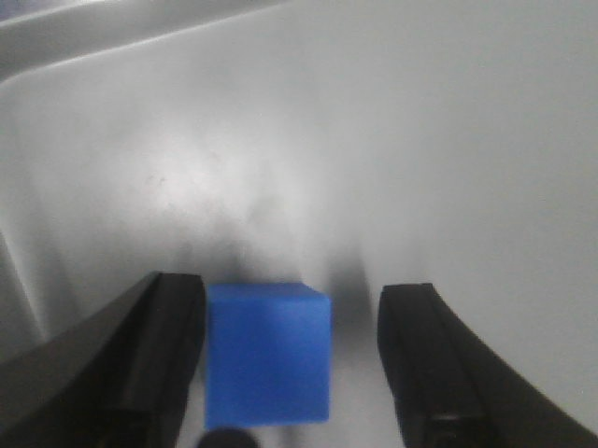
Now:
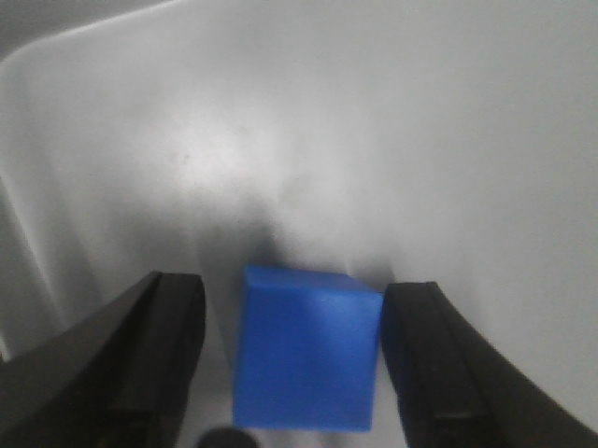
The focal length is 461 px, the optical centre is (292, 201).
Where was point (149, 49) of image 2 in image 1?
[128, 82]
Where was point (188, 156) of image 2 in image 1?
[163, 179]
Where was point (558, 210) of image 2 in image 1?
[499, 229]
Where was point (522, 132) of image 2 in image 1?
[466, 159]
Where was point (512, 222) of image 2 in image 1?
[458, 240]
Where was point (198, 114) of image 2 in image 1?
[173, 141]
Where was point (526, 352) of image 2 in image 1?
hidden
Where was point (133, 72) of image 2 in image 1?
[113, 102]
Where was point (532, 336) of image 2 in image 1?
hidden
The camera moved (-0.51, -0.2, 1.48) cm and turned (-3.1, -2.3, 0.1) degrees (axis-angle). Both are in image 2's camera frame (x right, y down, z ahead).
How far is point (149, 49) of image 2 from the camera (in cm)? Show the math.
Same point in image 1: (128, 82)
Lens distortion: small
Corrected for the turn = (128, 82) rotated by (3.1, 2.3, -0.1) degrees = (146, 57)
Parallax in y = 57 - 49 = 8 px, too small to triangulate
Depth by eye ≈ 14.8 cm
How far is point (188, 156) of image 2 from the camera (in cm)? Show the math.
Same point in image 1: (163, 179)
Lens distortion: small
Corrected for the turn = (163, 179) rotated by (3.1, 2.3, -0.1) degrees = (182, 154)
Parallax in x = 182 - 188 = -6 px, too small to triangulate
Depth by eye ≈ 14.9 cm
